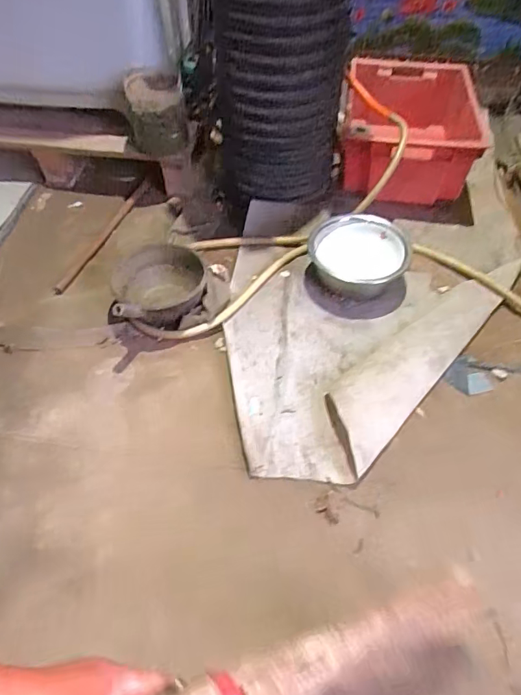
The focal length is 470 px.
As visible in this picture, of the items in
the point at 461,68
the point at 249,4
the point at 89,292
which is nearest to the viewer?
the point at 249,4

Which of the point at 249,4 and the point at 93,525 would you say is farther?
the point at 249,4

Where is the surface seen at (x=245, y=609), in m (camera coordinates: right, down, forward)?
(-0.023, 0.411, 0.735)

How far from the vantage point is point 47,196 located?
1.387 metres

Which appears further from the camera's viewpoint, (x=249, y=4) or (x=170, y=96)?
(x=170, y=96)

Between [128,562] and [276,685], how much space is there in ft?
1.543

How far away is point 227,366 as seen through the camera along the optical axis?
3.377 ft

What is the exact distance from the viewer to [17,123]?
4.522ft

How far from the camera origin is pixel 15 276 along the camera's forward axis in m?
1.214

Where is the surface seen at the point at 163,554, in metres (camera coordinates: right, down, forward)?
(-0.166, 0.356, 0.806)

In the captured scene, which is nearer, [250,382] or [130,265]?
[250,382]

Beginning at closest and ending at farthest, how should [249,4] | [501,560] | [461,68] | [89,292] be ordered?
1. [501,560]
2. [249,4]
3. [89,292]
4. [461,68]

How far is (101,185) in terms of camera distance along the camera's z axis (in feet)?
4.770

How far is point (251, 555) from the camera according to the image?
2.622 ft

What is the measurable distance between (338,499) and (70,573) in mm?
478

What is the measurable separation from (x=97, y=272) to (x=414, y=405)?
2.704 feet

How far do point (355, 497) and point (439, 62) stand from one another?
125.2cm

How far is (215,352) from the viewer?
105.5 cm

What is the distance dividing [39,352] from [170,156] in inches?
24.68

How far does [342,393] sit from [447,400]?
0.226 meters

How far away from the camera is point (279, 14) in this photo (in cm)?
90.9

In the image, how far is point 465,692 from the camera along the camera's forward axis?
2.198 feet

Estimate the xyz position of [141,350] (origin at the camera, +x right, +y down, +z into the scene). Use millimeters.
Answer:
(-271, 7, 1066)
